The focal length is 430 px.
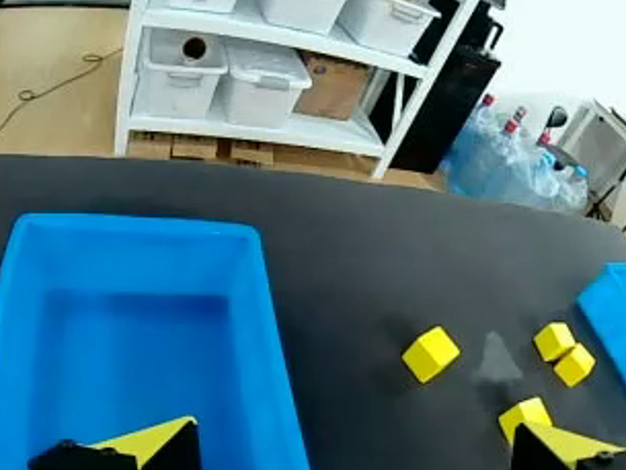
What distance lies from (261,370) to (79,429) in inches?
5.00

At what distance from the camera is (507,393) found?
14.00 inches

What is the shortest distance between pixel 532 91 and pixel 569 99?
0.317m

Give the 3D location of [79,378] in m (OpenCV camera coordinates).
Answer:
(-0.157, 0.091, 0.245)

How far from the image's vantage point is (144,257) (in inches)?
11.22

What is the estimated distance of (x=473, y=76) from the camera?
1.732 meters

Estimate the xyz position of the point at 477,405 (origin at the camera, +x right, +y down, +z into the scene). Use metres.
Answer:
(0.141, 0.148, 0.336)

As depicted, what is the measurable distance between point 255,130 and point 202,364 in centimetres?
140.8

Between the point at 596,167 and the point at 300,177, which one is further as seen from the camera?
the point at 596,167

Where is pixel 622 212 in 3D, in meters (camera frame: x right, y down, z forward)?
(1.362, -0.127, 1.559)

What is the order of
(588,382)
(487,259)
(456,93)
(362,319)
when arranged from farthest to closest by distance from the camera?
(456,93) → (487,259) → (588,382) → (362,319)

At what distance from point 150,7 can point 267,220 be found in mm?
1167

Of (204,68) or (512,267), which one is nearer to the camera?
(512,267)

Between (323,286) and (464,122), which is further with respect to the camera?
(464,122)

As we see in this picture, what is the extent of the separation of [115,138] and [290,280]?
1357mm

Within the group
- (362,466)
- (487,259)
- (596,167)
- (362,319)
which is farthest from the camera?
(596,167)

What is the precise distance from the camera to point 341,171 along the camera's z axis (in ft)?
6.104

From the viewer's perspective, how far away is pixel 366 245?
43.7 centimetres

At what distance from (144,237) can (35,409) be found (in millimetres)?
137

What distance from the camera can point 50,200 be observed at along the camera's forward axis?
340 millimetres

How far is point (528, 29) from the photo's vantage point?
194.1cm

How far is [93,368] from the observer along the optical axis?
0.254 m

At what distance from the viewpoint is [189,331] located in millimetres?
301
